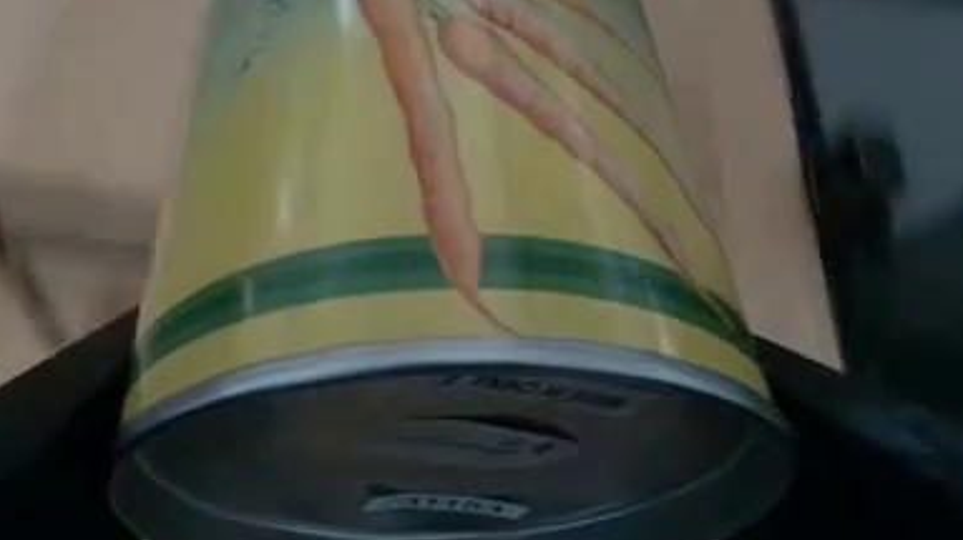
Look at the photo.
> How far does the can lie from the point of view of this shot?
7cm
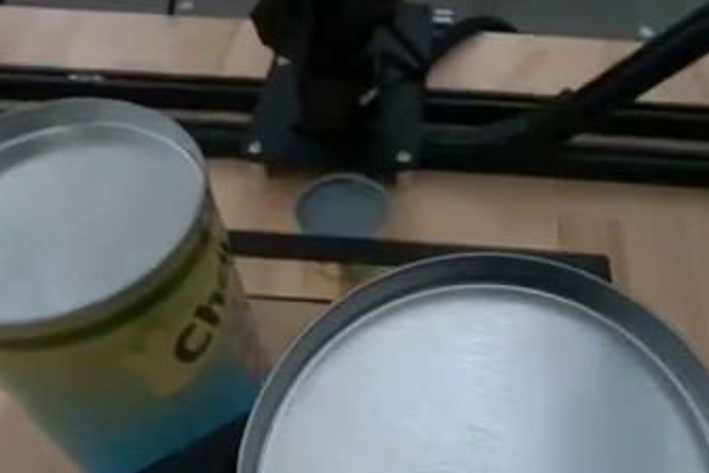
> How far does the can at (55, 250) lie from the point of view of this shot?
15cm
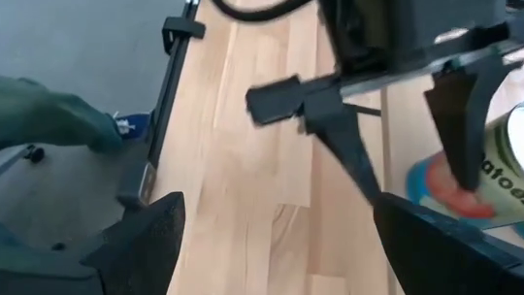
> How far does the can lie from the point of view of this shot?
18cm
